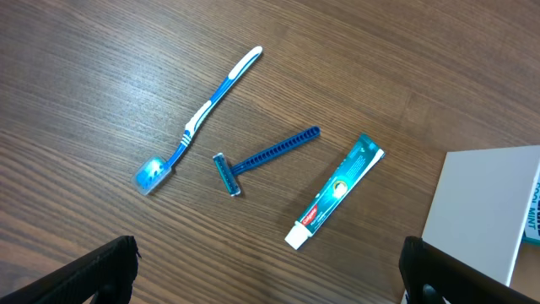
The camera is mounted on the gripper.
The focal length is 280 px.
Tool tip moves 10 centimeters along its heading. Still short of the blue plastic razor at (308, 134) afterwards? yes
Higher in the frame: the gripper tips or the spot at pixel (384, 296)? the gripper tips
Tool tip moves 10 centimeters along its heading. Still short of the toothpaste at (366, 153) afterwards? yes
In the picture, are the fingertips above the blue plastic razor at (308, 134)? no
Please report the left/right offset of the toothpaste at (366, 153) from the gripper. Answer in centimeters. right by 10.5 centimeters
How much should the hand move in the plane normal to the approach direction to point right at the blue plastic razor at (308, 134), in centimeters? right by 4.0 centimeters, down by 3.7 centimeters
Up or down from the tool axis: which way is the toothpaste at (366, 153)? down
